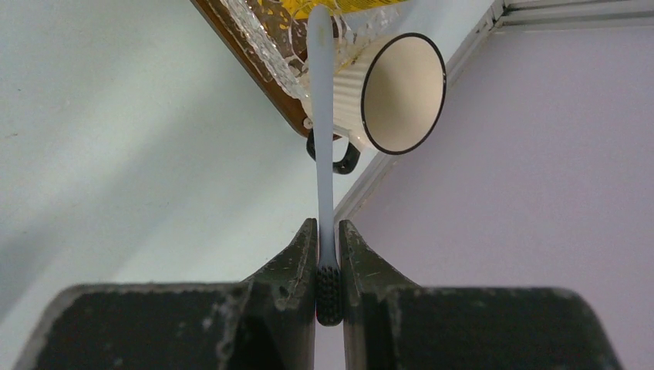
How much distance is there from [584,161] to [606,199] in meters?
0.049

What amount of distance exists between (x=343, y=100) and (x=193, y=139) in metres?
0.136

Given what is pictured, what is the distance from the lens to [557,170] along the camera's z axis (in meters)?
0.365

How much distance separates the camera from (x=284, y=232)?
366 mm

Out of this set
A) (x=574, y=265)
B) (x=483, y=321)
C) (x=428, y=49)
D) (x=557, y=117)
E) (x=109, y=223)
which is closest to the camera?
(x=483, y=321)

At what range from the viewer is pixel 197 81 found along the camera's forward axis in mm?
268

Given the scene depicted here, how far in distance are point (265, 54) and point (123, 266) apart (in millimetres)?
216

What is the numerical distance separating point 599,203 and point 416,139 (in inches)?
8.51

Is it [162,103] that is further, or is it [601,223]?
[601,223]

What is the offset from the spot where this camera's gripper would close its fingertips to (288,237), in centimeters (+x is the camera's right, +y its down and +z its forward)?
(-4.6, 4.0, 22.3)

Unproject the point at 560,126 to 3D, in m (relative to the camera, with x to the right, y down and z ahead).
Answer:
(0.274, -0.072, 0.391)

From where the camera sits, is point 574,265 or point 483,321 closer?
point 483,321

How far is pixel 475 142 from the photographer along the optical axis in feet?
1.460

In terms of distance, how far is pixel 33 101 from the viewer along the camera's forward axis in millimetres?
217

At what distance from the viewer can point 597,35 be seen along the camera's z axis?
16.80 inches

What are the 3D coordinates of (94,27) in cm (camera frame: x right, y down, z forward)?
(-15.9, -10.8, 22.2)

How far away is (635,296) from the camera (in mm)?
276

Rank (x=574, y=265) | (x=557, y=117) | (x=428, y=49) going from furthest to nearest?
(x=557, y=117) > (x=574, y=265) > (x=428, y=49)

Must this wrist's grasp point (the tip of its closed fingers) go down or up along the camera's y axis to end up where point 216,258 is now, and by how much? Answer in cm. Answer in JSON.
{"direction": "down", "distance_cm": 5.5}

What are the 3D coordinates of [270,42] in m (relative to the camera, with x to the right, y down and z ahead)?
(-0.035, -0.085, 0.195)

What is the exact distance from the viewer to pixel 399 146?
10.10 inches

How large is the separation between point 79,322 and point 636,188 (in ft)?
1.401

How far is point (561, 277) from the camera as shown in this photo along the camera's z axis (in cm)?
31.2

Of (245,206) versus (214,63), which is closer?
(214,63)

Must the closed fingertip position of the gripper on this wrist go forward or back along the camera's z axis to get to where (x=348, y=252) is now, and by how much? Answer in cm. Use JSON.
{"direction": "back", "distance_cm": 4.8}

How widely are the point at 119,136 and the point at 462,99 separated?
1.456 feet

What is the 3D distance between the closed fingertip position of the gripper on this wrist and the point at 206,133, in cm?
18.3
